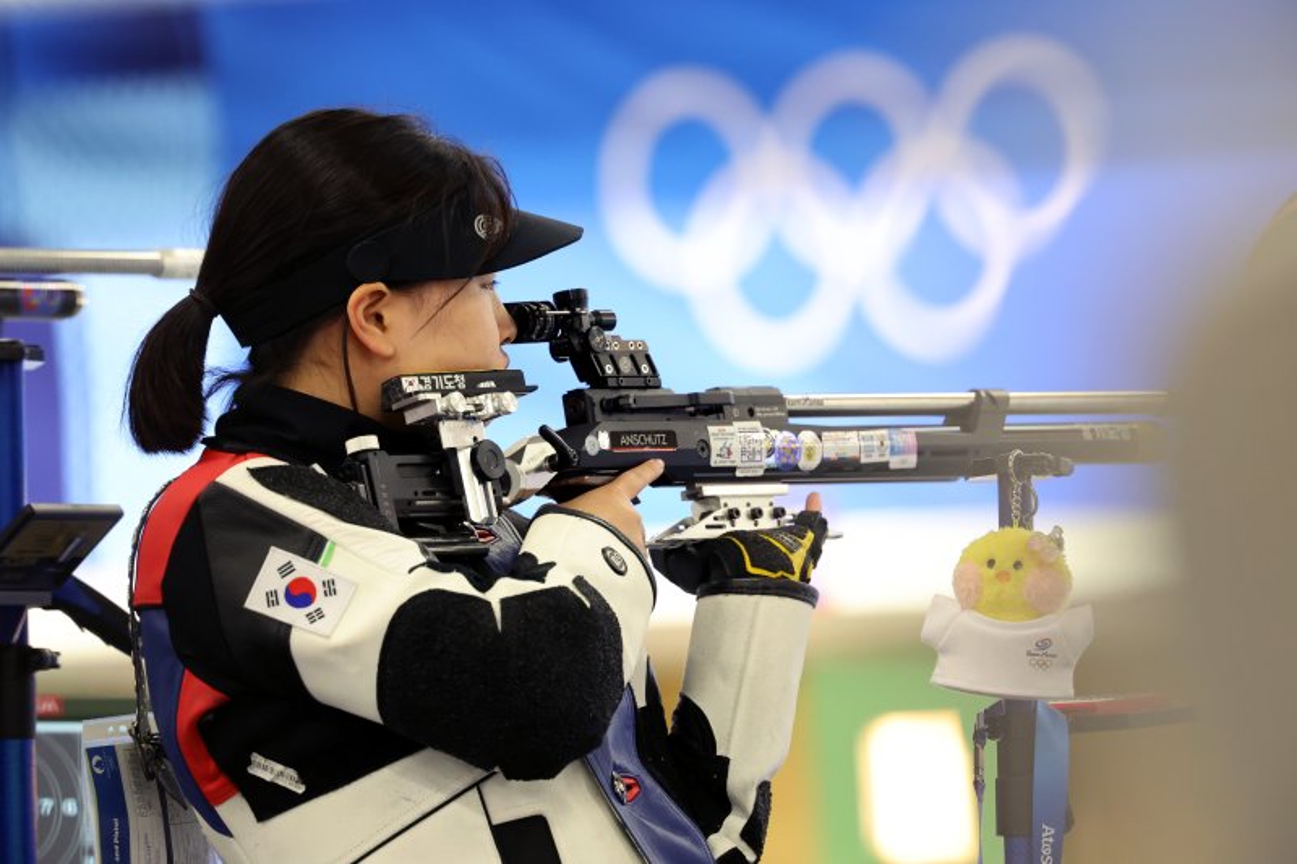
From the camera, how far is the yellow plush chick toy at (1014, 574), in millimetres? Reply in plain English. The yellow plush chick toy at (1014, 574) is at a depth of 1931 millimetres.
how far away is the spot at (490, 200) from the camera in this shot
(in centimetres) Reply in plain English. Seen from the camera, the spot at (490, 200) lies at a depth of 175.3 centimetres.
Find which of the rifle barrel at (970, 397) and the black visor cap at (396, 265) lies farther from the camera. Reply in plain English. Given the rifle barrel at (970, 397) and the black visor cap at (396, 265), the farther one from the lens is the rifle barrel.
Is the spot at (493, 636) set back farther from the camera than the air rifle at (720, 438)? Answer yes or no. No.
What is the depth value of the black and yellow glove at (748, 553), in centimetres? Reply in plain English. Relative to the camera, the black and yellow glove at (748, 553) sits at a depth of 182.9 centimetres.
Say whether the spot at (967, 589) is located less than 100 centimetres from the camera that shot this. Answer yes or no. No.
